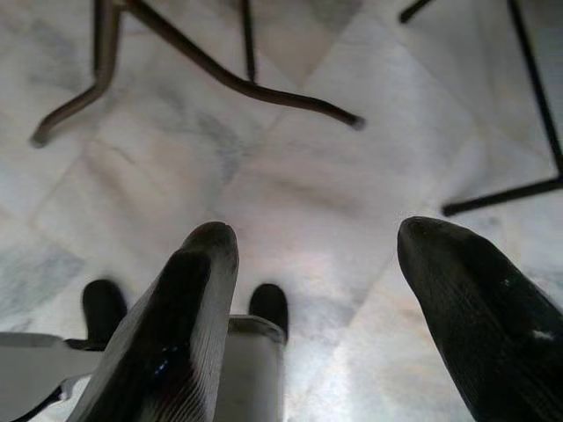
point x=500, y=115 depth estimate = 29.8 inches.
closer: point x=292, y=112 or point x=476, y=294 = Point x=476, y=294.
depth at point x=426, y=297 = 3.4 inches.
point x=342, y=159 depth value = 27.0 inches.
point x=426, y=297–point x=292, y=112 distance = 25.8 inches.
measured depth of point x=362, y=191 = 26.6 inches.
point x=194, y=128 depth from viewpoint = 27.5 inches.
